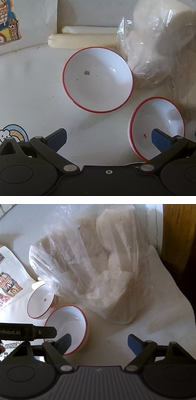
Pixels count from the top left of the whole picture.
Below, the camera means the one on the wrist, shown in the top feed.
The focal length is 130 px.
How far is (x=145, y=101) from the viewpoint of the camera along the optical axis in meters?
0.156

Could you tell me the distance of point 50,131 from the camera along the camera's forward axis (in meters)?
0.161

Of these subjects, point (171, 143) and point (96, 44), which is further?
point (96, 44)

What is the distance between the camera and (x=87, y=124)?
6.78 inches

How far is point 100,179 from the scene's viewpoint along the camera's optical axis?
5.2 centimetres

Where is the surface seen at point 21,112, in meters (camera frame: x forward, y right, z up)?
(0.160, -0.107, -0.019)

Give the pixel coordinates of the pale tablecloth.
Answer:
(19,91)

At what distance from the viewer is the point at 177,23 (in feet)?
0.281

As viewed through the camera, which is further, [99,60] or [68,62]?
[99,60]

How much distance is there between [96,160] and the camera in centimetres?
16.1

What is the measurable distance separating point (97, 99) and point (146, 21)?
117mm

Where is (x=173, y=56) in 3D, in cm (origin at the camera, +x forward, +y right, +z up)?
(13.0, 8.8, 4.9)

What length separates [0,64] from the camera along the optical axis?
16.9cm

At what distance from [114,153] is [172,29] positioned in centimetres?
16.3

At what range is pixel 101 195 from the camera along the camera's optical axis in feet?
0.140

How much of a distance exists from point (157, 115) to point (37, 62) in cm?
20.0

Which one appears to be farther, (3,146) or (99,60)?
(99,60)

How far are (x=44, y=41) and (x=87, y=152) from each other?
0.580 ft
